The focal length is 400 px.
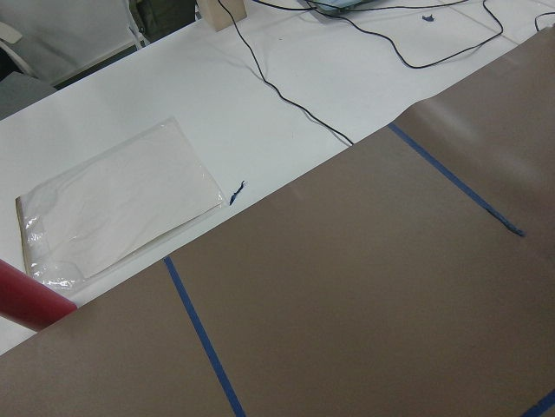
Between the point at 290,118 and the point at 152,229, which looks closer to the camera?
the point at 152,229

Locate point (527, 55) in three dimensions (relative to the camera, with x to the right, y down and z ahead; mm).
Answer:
(418, -260, 672)

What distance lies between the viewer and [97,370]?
1.678 feet

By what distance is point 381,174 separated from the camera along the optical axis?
23.44 inches

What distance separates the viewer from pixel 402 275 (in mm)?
507

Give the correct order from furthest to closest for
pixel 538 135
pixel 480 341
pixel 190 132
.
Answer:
pixel 190 132 > pixel 538 135 > pixel 480 341

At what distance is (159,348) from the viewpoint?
513 millimetres

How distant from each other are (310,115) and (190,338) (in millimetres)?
509

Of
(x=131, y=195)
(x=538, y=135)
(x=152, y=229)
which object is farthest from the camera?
(x=131, y=195)

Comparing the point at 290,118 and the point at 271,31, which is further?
the point at 271,31

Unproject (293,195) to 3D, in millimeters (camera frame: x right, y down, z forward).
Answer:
(23, -22, 602)

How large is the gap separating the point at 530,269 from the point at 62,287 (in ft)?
2.362

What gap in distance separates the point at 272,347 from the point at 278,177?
1.158 ft

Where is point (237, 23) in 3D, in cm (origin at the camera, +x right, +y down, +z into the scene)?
(-10.6, -48.9, 105.2)

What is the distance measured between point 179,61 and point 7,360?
2.457 ft

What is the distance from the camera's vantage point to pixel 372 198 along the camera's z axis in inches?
22.70

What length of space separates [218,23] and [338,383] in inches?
35.89

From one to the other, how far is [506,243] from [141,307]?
1.579 ft

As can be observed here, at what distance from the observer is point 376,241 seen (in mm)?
539

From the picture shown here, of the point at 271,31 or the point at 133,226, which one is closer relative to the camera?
the point at 133,226

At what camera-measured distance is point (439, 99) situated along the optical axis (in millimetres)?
652

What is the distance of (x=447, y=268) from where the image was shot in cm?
50.2

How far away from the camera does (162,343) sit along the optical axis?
1.691 ft
